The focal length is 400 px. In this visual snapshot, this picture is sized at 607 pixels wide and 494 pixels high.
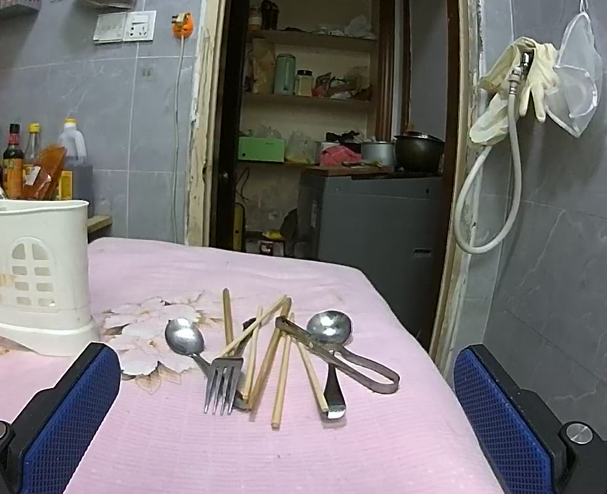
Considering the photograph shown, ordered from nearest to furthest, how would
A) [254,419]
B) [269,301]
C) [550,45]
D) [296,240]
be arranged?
[254,419] < [269,301] < [550,45] < [296,240]

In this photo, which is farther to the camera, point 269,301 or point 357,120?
point 357,120

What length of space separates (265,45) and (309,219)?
1207mm

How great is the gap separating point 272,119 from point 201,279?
1870 millimetres

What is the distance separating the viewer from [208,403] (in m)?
0.268

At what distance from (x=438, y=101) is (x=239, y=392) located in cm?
159.3

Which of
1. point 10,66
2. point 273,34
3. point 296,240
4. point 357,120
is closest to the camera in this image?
point 10,66

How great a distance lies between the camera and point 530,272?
0.882m

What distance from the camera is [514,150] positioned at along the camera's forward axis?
0.837 meters

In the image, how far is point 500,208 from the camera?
1009 mm

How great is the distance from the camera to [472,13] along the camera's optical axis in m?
0.913

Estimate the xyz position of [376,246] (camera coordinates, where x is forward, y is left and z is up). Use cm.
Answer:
(141.2, -25.9, 0.3)

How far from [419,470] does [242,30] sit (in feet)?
6.186

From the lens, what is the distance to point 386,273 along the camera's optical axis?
1444mm

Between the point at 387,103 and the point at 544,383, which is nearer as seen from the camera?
the point at 544,383

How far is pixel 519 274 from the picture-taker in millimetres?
932

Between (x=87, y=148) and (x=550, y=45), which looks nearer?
(x=550, y=45)

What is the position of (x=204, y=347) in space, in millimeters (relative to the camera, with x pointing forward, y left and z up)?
(354, 91, -93)

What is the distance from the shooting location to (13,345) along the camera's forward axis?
28.9 cm

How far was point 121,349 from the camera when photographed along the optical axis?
12.51 inches

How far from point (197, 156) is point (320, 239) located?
56.6 cm

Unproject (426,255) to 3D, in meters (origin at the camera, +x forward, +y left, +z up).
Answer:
(1.454, -0.461, -0.033)

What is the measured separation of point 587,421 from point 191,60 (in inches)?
47.93
